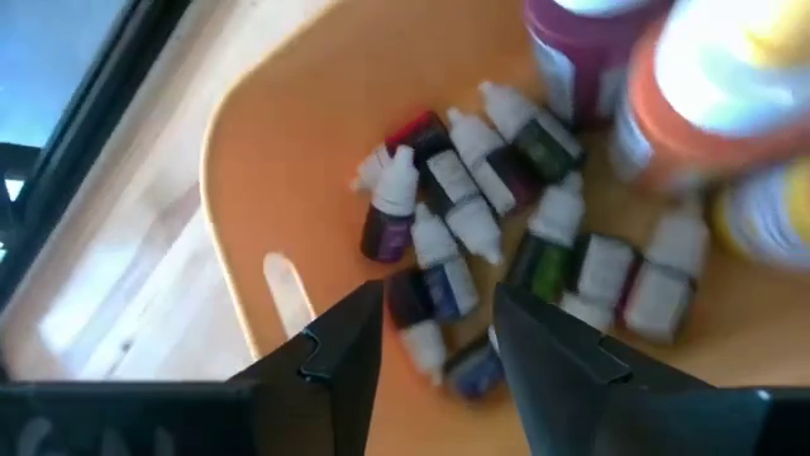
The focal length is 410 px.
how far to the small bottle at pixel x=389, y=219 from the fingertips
63 millimeters
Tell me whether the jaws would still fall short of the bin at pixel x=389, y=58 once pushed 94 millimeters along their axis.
no
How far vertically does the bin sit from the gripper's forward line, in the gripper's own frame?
63 millimeters up
